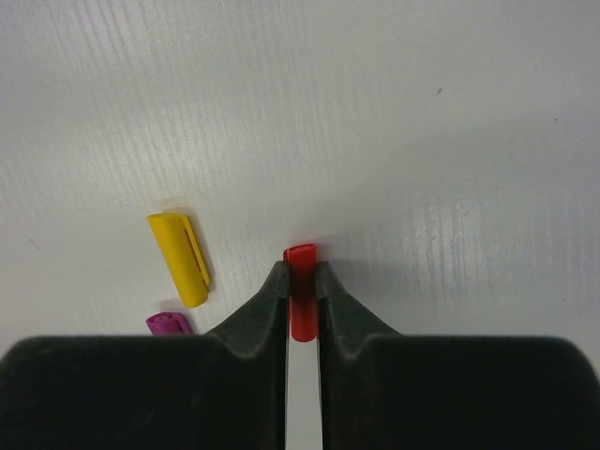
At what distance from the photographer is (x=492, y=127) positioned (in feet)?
0.418

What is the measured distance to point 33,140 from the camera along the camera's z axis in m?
0.148

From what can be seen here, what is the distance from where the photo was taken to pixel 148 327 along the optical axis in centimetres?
17.0

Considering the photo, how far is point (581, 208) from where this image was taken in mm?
132

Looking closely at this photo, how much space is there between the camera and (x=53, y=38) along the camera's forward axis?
0.443 ft

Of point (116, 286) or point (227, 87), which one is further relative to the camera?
point (116, 286)

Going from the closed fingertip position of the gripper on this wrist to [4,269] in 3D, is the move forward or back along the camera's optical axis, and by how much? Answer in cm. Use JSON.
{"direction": "forward", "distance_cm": 2.0}

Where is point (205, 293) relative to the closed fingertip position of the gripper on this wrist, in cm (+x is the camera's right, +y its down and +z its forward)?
(-4.2, 1.1, 0.7)

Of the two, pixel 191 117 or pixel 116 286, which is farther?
pixel 116 286

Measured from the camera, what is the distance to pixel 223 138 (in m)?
0.139

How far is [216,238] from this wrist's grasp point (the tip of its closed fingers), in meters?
0.038

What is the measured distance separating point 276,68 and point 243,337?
96 millimetres

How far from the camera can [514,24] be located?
11.7cm

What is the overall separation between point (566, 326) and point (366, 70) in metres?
0.128

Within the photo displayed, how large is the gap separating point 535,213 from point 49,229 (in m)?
0.200

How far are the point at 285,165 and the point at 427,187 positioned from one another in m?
0.053

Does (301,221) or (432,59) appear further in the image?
(301,221)

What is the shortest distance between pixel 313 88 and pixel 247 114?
26 mm

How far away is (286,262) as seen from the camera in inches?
5.62

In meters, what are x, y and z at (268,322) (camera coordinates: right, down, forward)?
(-0.009, 0.022, 0.086)

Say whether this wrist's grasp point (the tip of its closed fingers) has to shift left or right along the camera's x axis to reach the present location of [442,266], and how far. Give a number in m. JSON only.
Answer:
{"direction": "right", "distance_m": 0.055}

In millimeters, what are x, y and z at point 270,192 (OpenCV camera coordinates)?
(-14, -15, 144)

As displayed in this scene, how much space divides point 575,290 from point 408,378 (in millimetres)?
146

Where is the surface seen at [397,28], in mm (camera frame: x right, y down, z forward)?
(30, -67, 121)

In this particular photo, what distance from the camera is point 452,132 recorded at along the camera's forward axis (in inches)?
5.10
